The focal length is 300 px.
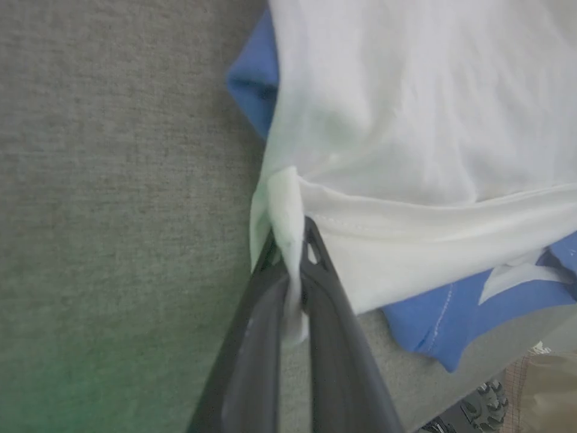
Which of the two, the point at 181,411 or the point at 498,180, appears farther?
the point at 498,180

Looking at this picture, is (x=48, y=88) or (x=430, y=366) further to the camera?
(x=430, y=366)

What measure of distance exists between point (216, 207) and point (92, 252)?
0.034 meters

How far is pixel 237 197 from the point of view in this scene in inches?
3.62

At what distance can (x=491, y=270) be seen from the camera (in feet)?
0.551

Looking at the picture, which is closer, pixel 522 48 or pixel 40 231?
pixel 40 231

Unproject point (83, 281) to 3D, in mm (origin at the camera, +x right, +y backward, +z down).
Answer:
(-52, -73, 16)

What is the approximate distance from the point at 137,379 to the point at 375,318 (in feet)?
0.334

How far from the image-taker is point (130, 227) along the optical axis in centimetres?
7.8

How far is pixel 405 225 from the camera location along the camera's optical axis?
132 mm

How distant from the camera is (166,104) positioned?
83 millimetres

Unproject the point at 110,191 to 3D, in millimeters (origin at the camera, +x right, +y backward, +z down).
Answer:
(-47, -76, -7)

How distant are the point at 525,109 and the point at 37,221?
22.0cm

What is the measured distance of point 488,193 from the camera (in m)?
0.166

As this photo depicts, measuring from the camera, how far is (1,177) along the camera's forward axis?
6.6 centimetres

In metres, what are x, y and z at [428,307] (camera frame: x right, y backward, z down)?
(0.068, -0.143, 0.044)

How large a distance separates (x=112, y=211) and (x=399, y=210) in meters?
0.107

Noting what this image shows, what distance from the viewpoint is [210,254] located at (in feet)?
0.288

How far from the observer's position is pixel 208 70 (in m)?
0.089

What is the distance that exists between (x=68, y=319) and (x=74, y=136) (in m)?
0.046
